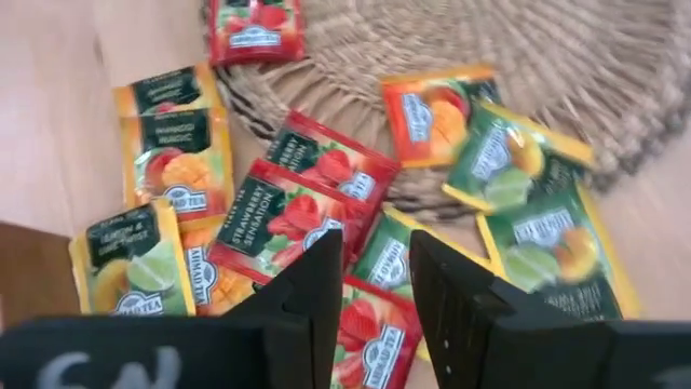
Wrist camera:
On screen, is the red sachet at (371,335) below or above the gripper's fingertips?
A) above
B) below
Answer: B
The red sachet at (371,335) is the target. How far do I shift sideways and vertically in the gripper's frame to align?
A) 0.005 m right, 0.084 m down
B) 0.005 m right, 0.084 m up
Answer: A
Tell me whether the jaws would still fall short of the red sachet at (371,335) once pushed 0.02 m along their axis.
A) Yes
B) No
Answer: A
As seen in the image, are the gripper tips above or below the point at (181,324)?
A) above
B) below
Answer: A
